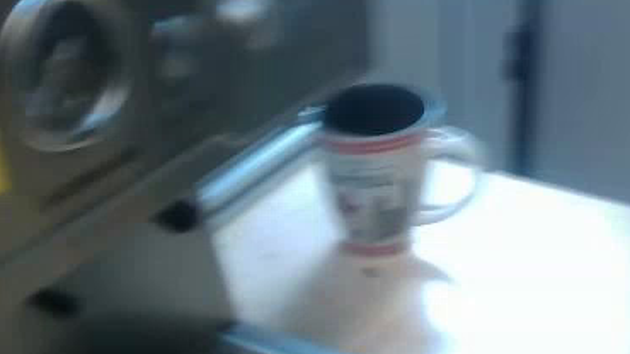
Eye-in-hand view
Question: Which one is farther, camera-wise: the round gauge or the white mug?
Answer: The white mug is farther.

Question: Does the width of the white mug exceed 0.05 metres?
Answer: yes

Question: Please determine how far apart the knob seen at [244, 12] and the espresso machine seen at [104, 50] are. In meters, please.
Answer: About 0.055 metres apart.

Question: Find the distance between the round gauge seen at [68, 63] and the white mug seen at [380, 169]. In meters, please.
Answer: Looks like 0.391 metres.

